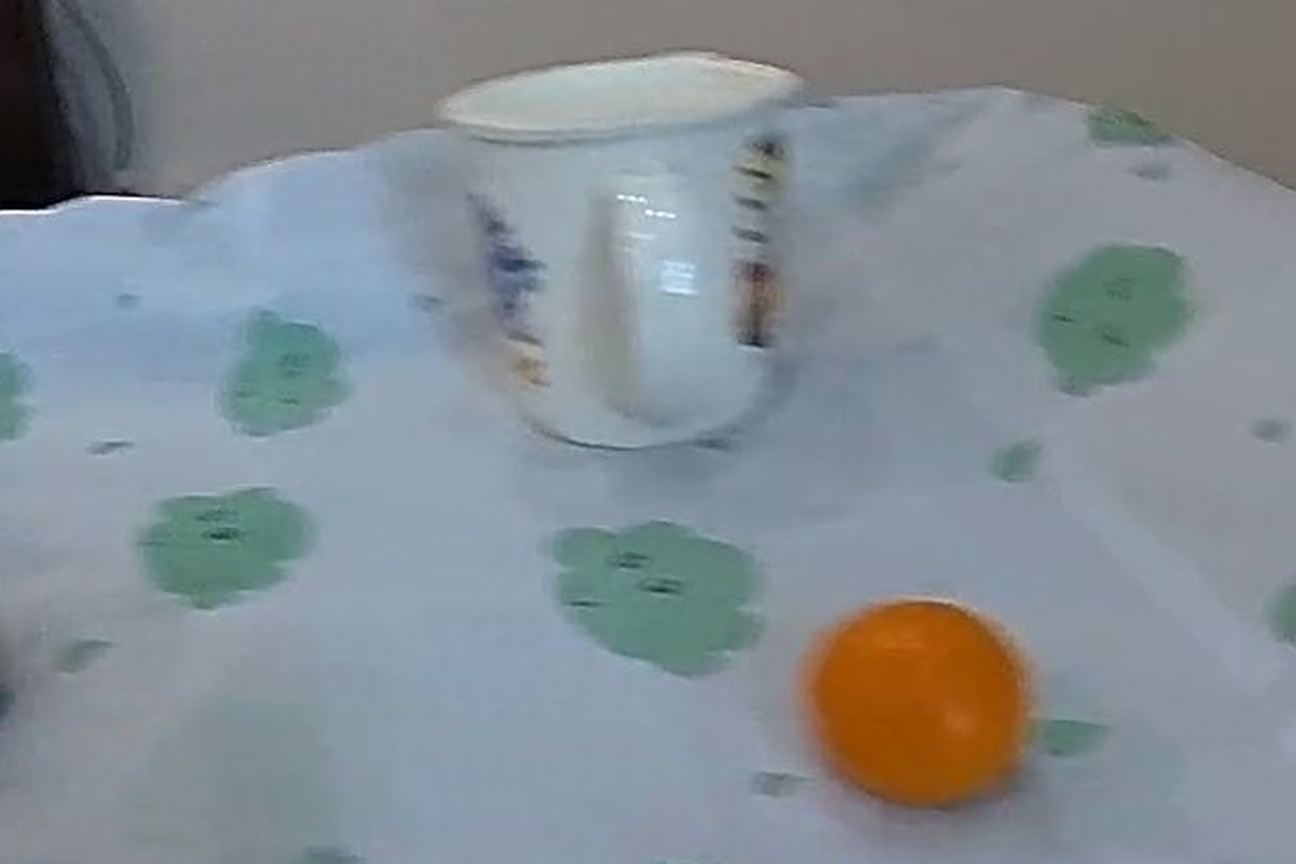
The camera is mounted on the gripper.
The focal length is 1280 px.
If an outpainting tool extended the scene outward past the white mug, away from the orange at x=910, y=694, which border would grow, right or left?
left
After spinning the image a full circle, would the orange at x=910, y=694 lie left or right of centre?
right
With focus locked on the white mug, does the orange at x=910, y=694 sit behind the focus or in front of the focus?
in front of the focus
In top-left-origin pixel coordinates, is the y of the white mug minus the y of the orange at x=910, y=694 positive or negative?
negative
